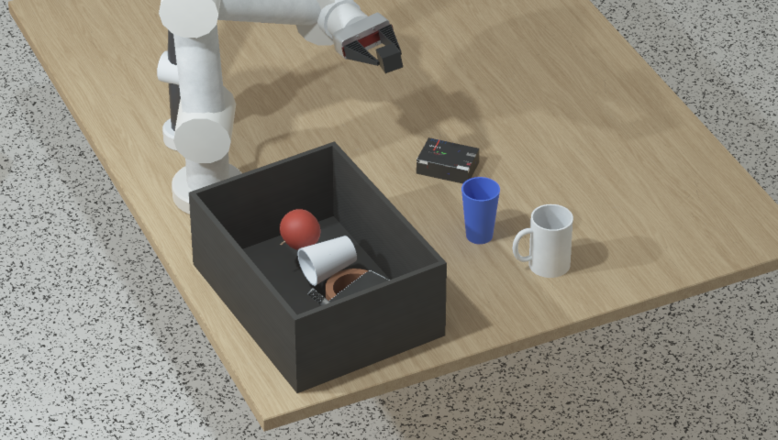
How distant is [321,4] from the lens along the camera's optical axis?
15.602 ft

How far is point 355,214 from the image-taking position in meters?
4.712

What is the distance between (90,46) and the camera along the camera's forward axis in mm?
5239

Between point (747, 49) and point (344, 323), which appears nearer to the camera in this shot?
point (344, 323)

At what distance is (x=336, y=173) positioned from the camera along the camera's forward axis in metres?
4.731

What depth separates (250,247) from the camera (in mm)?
4739

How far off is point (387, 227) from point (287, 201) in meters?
0.227

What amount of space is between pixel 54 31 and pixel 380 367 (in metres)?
1.223

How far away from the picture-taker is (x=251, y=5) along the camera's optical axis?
4.631 metres

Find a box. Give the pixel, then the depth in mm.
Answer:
(448, 160), 4886 mm

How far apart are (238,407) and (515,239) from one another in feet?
3.138

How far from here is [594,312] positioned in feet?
15.101

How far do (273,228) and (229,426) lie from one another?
2.280ft

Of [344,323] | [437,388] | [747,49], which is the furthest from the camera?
[747,49]

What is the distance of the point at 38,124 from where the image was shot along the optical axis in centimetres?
609.5

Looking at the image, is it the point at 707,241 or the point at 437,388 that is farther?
the point at 437,388

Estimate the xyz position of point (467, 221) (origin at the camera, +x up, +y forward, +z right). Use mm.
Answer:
(-3, 4724, 145)

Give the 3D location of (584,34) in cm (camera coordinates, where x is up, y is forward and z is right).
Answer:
(38.2, 527.2, 40.3)
